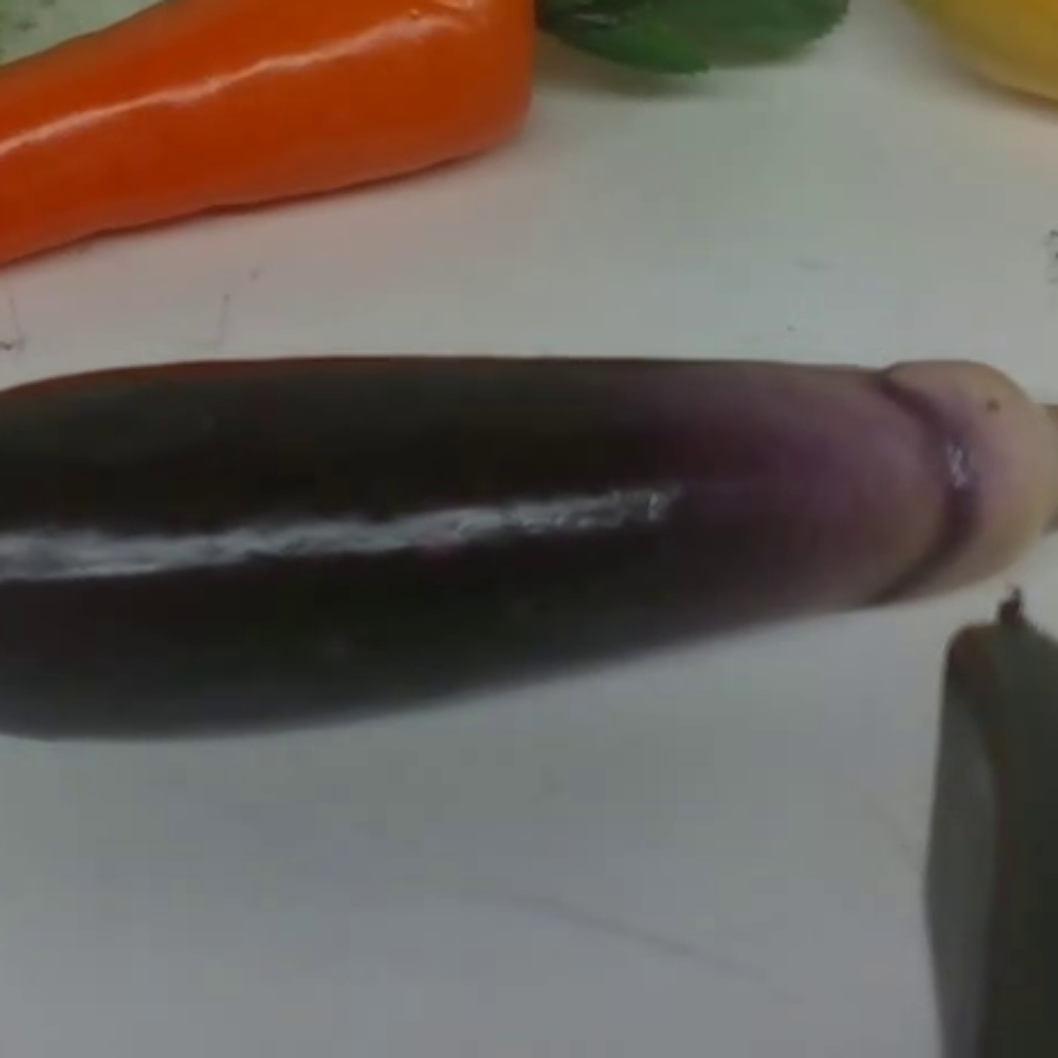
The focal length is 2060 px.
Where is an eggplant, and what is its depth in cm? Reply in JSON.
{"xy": [240, 542], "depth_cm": 23.5}
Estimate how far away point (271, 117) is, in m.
0.308
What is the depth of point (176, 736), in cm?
25.7
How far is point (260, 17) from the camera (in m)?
0.309
